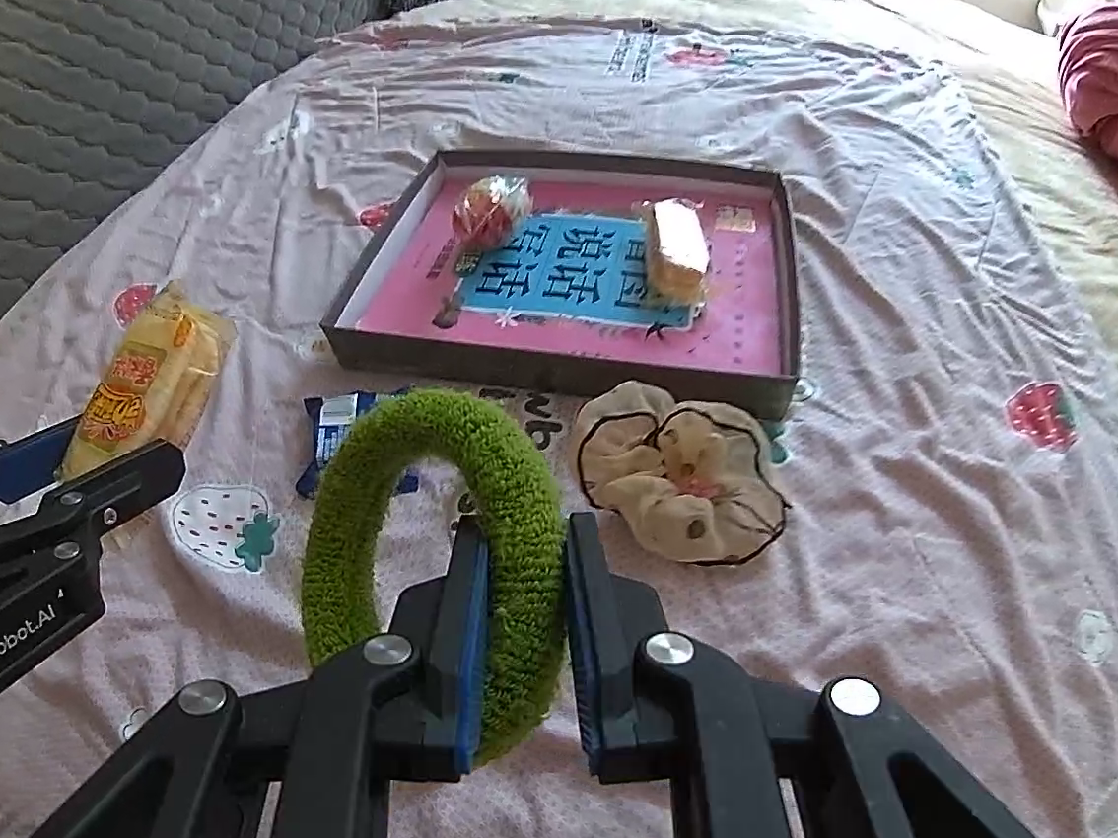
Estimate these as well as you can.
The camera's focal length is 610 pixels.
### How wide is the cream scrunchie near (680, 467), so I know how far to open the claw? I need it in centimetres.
About 7.6 cm.

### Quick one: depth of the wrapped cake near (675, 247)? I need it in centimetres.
About 40.1 cm.

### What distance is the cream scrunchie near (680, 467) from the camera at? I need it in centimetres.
About 29.2 cm.

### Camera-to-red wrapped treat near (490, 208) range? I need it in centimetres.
About 42.7 cm.

